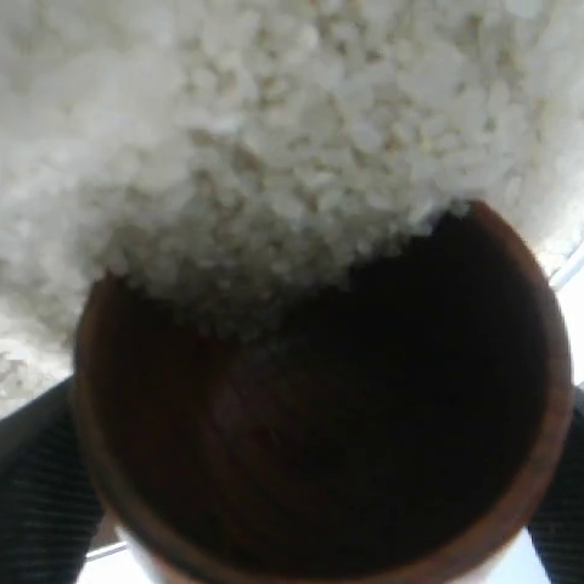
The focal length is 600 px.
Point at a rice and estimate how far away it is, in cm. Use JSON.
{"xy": [217, 151], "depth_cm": 7.9}
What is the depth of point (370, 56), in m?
0.075
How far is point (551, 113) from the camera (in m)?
0.098
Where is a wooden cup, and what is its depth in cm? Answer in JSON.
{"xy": [393, 414], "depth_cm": 12.2}
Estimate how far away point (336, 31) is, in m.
0.070
